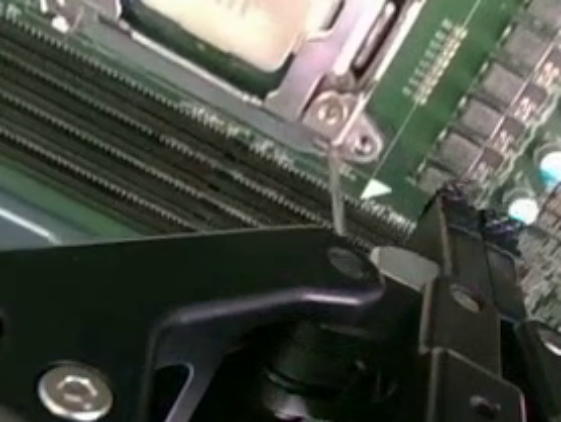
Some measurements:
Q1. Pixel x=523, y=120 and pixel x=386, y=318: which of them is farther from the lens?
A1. pixel x=523, y=120

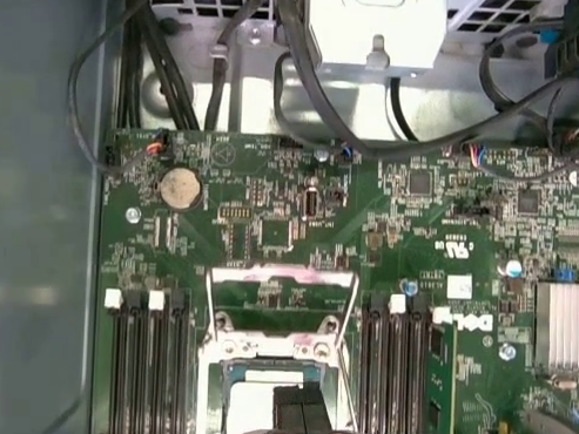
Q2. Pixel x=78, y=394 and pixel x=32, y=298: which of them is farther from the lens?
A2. pixel x=78, y=394

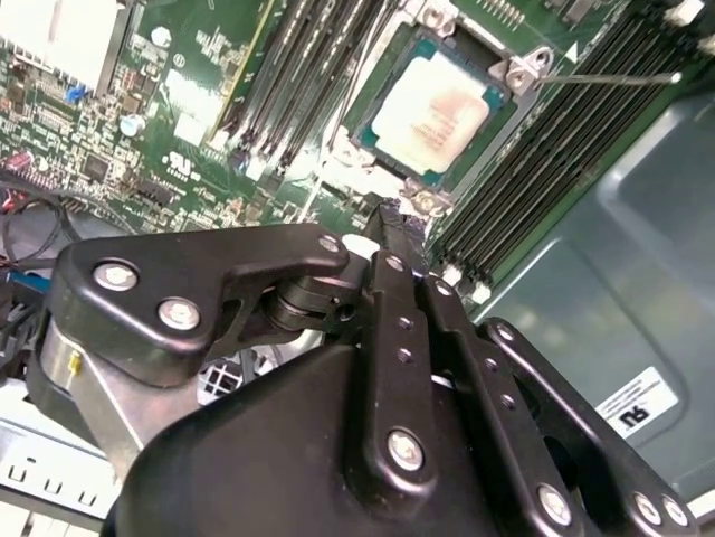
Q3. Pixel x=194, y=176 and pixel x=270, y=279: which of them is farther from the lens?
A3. pixel x=194, y=176

